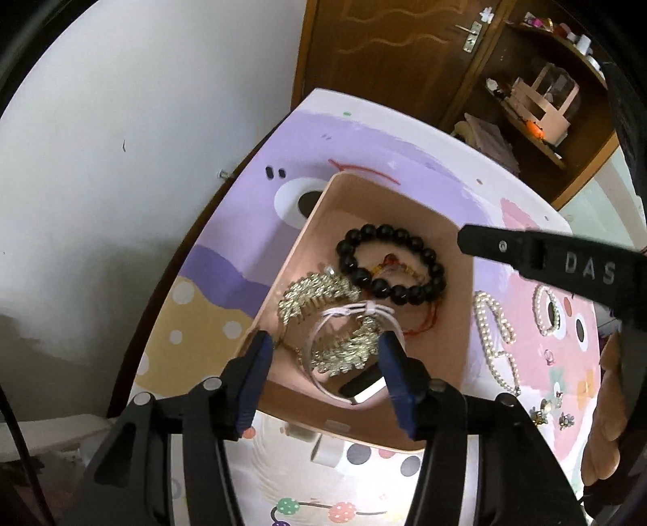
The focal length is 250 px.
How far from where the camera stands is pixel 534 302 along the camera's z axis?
0.755 feet

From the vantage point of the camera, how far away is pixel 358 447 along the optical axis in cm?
14.1

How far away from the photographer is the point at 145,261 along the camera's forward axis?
63.9cm

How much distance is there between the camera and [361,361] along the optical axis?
153 mm

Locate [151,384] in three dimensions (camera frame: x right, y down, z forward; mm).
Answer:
(-120, 77, 132)

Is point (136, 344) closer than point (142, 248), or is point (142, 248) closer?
point (142, 248)

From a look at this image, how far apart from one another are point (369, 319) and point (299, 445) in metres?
0.10

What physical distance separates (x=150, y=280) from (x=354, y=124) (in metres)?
0.77

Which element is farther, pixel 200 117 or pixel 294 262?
pixel 200 117

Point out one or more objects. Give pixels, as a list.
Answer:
- white band [356, 310]

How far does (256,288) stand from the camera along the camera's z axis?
0.18 meters

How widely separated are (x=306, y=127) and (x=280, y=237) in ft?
0.59

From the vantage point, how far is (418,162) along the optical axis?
295 mm

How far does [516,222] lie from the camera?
0.969 ft

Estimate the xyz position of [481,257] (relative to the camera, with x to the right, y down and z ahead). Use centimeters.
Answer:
(9.0, -1.0, 12.1)

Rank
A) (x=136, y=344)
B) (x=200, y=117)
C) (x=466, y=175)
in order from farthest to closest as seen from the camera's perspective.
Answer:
(x=136, y=344), (x=200, y=117), (x=466, y=175)

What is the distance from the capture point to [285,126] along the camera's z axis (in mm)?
278

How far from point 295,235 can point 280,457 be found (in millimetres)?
171
